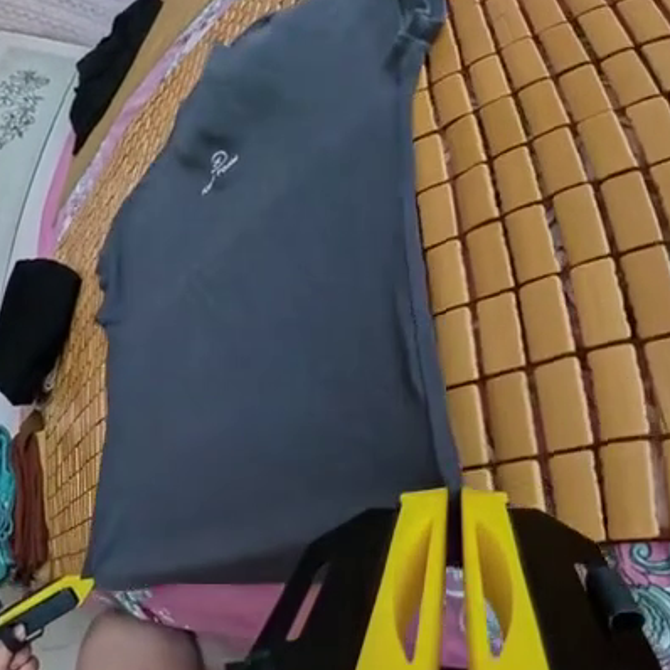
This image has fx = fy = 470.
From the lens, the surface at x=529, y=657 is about 5.7 cm away.
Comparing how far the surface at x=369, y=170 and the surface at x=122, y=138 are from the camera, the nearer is the surface at x=369, y=170.
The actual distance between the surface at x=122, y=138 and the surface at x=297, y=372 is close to 105.0 cm.
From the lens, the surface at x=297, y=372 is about 32.9 cm away.
